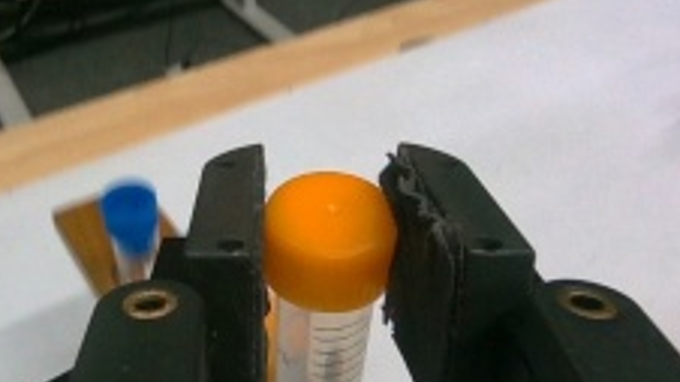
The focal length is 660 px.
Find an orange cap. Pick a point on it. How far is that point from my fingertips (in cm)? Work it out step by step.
Where the fingertips would meet: pixel (325, 193), depth ≈ 11.2 cm
Orange cap: pixel (326, 233), depth ≈ 8.5 cm
Ahead = object depth − fingertip depth = 8.5 − 11.2 = -2.7 cm
Right of the fingertips ≈ -0.2 cm
Down from the fingertips ≈ 0.5 cm
Total distance = √(ahead² + right² + down²) = √((-2.7)² + (-0.2)² + 0.5²) = 2.8 cm
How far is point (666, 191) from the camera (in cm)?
37.6
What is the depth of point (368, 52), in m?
0.550
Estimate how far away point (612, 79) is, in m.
0.473
